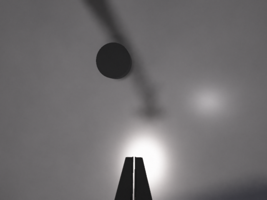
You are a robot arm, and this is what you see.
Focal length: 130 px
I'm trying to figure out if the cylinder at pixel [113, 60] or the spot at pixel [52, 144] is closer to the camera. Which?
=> The cylinder at pixel [113, 60].
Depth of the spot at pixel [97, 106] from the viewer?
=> 25.4 cm.
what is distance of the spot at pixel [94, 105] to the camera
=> 25.5 cm.
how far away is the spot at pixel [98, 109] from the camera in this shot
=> 25.5 cm.
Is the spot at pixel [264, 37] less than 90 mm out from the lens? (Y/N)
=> N.
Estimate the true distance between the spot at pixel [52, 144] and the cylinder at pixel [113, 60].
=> 21.8 cm.
